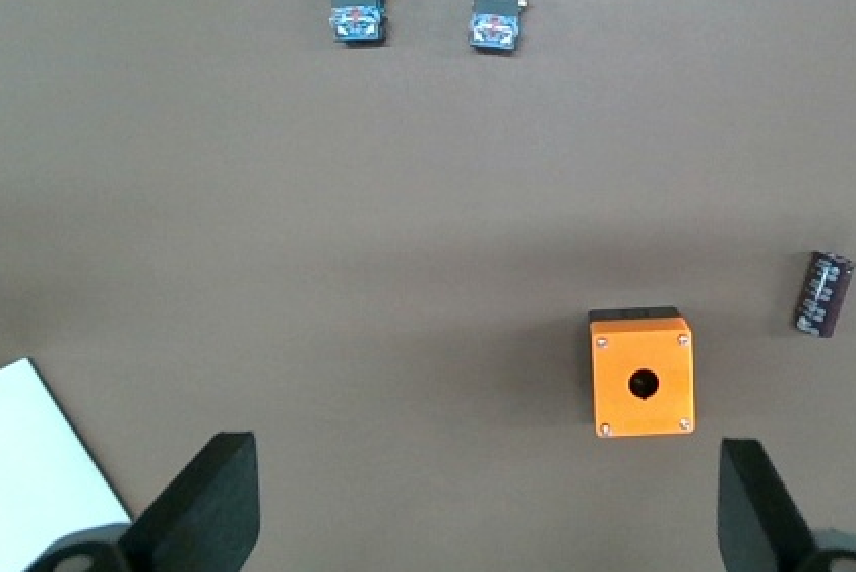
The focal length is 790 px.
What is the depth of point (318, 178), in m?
0.619
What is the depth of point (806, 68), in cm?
60.8
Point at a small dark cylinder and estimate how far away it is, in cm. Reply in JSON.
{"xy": [822, 296], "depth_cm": 60.3}
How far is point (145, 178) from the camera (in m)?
0.620
